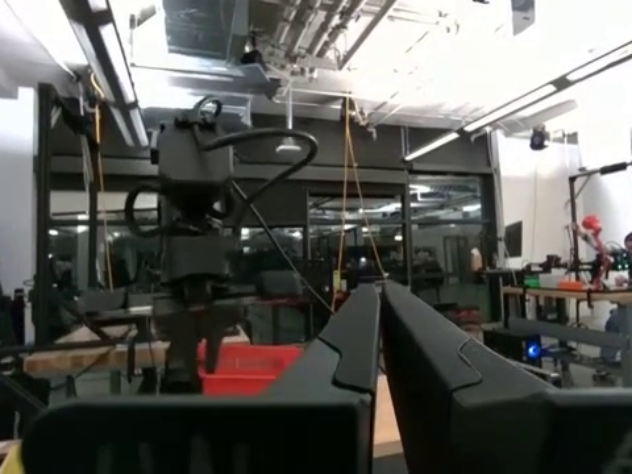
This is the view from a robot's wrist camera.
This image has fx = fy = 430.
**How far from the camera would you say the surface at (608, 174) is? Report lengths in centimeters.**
Roughly 439.8 cm.

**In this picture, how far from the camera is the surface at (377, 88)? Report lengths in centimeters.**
Roughly 462.0 cm.

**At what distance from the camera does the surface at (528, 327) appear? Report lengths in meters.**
Roughly 3.147 m.

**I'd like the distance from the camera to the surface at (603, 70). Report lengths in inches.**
Roughly 138.6 in.

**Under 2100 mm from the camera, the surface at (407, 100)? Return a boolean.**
False

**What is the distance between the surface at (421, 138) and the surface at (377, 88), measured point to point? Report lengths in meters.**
Roughly 1.167 m.

